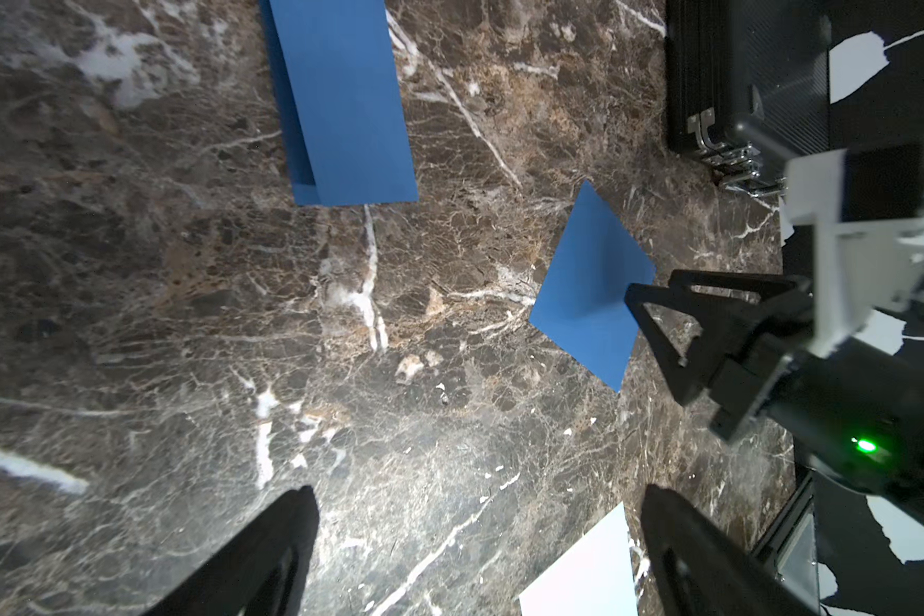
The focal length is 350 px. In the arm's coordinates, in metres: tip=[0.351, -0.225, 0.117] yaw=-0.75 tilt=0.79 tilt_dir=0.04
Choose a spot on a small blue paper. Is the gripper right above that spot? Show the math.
Small blue paper: at (582, 317)
Where the gripper would land: (366, 423)
Error right in the image ≈ 0.165 m
Error up in the image ≈ 0.052 m
Image right, in the arm's axes = (cos(yaw), sin(yaw)) = (cos(-0.75), sin(-0.75)) = (0.732, -0.682)
Image up, in the arm's axes = (-sin(yaw), cos(yaw)) = (0.682, 0.732)
Move = error right × image right + error up × image up = 0.165 × (0.732, -0.682) + 0.052 × (0.682, 0.732) = (0.156, -0.074) m
Target = tip + move = (0.351, -0.225) + (0.156, -0.074) = (0.507, -0.299) m
Length of the move = √(0.156² + (-0.074)²) = 0.173 m
Lined up (within 0.02 m)? 0.173 ≥ 0.02, so no
